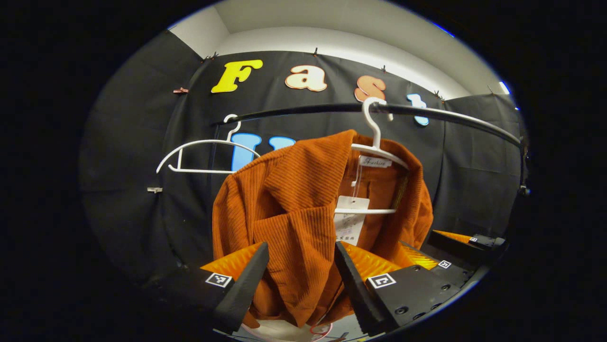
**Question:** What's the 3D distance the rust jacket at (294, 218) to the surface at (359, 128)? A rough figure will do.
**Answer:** Approximately 73 cm

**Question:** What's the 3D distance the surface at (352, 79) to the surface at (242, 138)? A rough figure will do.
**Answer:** Approximately 76 cm

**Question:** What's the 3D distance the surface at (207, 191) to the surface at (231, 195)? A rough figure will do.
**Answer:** Approximately 40 cm

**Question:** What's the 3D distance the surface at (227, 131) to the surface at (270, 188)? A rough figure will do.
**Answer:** Approximately 72 cm

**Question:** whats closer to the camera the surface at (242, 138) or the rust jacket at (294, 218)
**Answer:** The rust jacket at (294, 218)

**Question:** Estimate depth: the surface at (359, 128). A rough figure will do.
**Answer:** Approximately 73 cm

